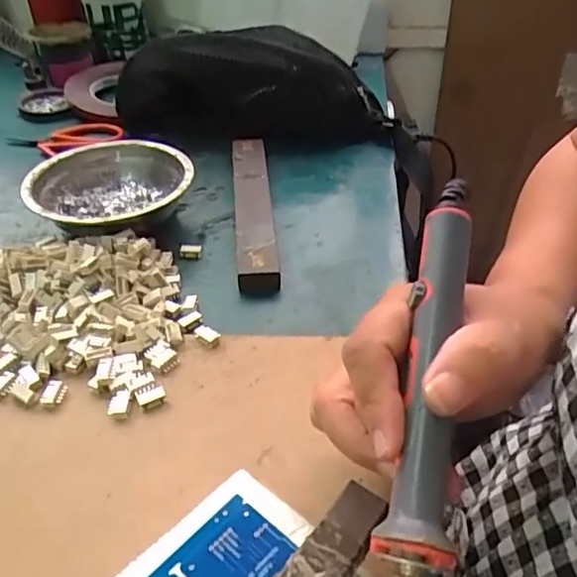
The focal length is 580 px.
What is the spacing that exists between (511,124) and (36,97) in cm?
63.9

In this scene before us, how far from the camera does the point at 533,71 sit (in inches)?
30.76

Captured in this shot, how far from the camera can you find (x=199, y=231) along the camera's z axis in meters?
0.461

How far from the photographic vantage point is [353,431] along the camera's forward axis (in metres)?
0.246

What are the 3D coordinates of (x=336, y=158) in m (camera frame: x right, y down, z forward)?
(0.046, -0.125, 0.552)

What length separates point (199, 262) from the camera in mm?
434

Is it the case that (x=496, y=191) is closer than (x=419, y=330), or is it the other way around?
(x=419, y=330)

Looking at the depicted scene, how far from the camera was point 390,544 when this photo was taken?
19.2cm

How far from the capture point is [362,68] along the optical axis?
693 mm

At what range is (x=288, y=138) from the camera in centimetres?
55.9

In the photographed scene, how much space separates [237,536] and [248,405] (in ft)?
0.301

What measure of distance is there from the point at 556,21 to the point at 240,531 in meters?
0.735

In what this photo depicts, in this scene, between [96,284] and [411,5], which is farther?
[411,5]

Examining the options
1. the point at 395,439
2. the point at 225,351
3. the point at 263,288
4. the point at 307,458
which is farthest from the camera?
the point at 263,288

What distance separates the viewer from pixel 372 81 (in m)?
0.718

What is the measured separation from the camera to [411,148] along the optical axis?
22.35 inches

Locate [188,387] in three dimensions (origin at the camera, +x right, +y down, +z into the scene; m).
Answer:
(-0.059, 0.058, 0.339)

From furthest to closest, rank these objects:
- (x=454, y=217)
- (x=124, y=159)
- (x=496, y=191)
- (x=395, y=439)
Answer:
(x=496, y=191) > (x=124, y=159) > (x=454, y=217) > (x=395, y=439)

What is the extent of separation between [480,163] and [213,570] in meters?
0.788

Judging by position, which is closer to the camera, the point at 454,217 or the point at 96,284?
the point at 454,217

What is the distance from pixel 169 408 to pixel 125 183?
236mm

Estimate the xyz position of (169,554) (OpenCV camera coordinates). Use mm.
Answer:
(-51, 113, 245)

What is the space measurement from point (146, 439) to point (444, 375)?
0.582 feet
